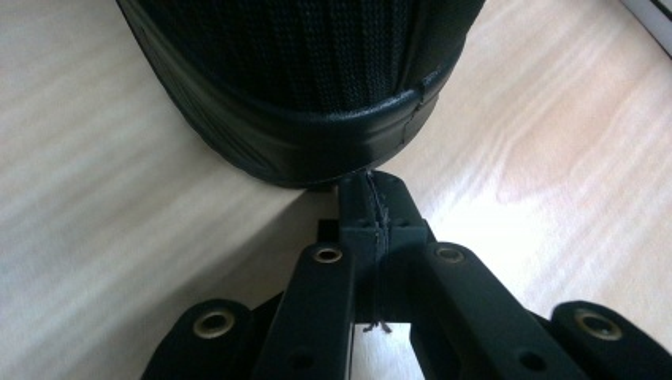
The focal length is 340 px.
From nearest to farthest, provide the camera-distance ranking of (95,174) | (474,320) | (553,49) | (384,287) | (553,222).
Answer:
(474,320) < (384,287) < (95,174) < (553,222) < (553,49)

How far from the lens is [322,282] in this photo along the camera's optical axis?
0.212ft

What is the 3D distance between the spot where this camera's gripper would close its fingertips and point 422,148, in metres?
0.032

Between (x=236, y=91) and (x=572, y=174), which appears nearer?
(x=236, y=91)

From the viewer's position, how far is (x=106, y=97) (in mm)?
107

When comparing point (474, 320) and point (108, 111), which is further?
point (108, 111)

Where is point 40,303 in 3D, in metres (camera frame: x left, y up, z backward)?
(0.078, -0.030, -0.090)

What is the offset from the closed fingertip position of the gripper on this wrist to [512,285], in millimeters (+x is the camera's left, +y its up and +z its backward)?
(-50, -26, -3)

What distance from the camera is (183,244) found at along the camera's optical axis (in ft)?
0.330

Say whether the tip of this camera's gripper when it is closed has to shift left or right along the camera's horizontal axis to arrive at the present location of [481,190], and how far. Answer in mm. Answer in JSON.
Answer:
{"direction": "right", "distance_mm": 42}

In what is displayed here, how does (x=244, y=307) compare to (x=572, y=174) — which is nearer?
(x=244, y=307)

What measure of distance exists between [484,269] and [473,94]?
0.088 metres

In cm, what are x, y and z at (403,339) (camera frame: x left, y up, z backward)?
(-2.1, -4.6, -10.4)

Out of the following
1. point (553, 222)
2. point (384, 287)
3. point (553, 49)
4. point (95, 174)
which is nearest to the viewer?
point (384, 287)

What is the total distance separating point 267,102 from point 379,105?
25 millimetres

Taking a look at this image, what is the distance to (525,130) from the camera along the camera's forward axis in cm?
13.3

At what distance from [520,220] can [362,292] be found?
75mm

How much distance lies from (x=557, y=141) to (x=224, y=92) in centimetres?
12.8

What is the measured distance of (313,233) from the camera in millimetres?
109

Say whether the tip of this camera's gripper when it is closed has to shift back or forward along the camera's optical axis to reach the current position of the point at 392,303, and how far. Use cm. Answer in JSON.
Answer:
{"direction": "back", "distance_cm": 3.2}

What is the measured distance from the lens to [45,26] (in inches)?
4.31

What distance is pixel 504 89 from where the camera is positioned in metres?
0.136

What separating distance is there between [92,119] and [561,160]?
166mm

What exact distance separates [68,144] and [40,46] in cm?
3.5

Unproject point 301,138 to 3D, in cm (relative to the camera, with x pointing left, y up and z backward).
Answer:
(0.7, 1.2, -7.8)

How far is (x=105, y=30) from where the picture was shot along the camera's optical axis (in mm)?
113

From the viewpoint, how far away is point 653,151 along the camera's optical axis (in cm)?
14.2
